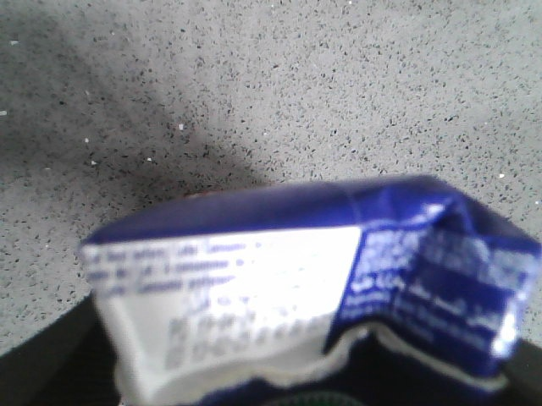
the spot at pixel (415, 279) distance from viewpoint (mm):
69
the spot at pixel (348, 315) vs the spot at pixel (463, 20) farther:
spot at pixel (463, 20)
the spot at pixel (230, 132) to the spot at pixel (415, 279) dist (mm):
219
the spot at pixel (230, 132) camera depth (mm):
276
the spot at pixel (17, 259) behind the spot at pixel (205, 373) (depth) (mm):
186
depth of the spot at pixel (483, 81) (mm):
300
